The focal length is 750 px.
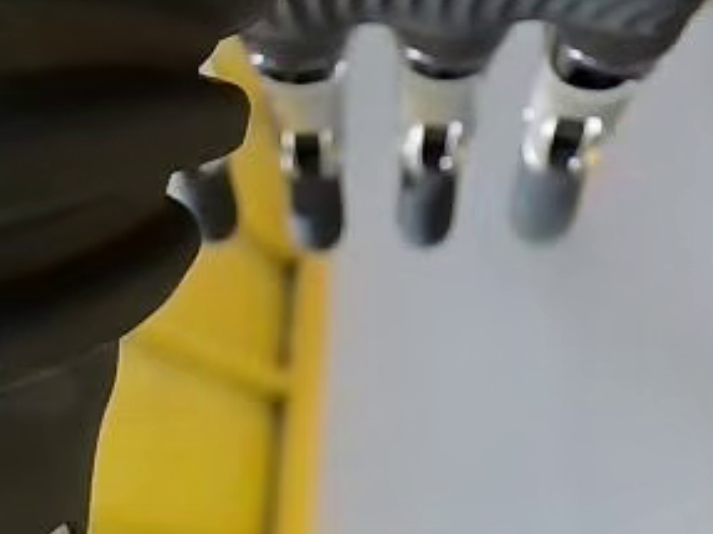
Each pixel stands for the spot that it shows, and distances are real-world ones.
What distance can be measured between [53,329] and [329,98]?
0.368 ft

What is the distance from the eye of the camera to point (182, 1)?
6.2cm

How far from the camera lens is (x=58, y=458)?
2.91 inches

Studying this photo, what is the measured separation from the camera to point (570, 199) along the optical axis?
0.183 metres

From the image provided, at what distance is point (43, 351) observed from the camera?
6.2cm

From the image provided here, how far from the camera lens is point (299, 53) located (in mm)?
142

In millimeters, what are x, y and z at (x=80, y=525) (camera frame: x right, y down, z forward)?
(-32, 30, 84)

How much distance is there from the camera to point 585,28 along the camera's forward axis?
0.118m

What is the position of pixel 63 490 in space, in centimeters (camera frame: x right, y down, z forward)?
(-3.1, 2.4, 7.7)

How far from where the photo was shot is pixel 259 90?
20.4 centimetres

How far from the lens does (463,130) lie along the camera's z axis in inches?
6.86

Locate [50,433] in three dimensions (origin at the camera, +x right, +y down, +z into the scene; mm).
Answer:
(-30, 16, 71)

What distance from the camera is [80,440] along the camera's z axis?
0.075 m

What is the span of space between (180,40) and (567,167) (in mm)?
126
